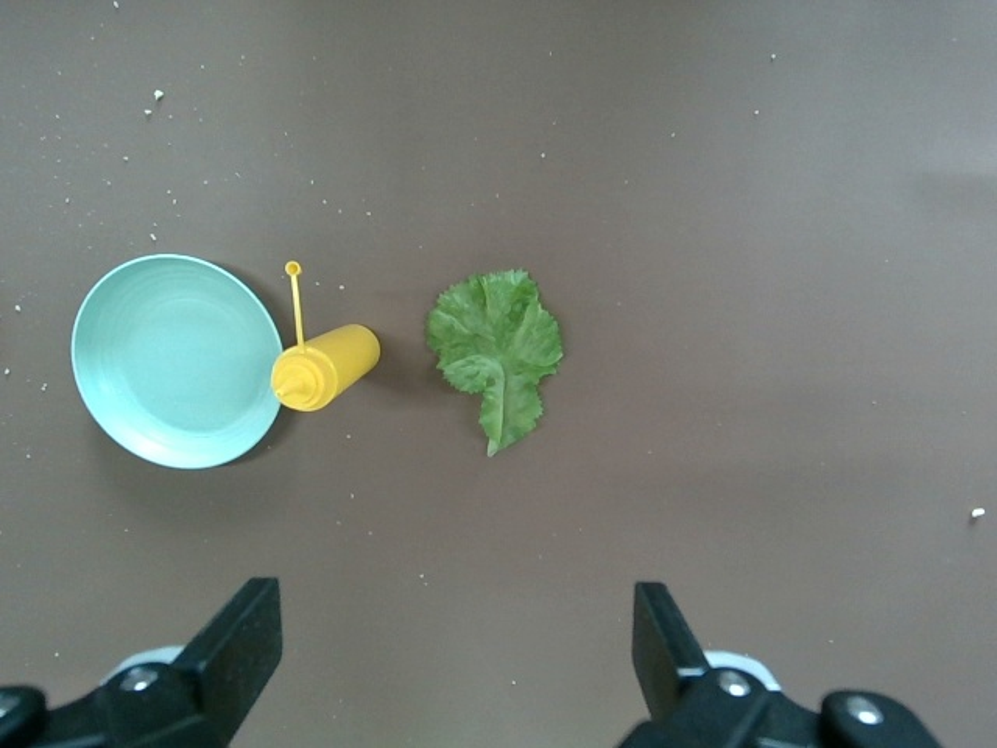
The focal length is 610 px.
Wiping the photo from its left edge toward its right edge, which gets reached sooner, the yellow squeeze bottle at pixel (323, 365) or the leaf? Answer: the yellow squeeze bottle
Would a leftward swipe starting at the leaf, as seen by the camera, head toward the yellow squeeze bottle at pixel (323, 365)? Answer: yes
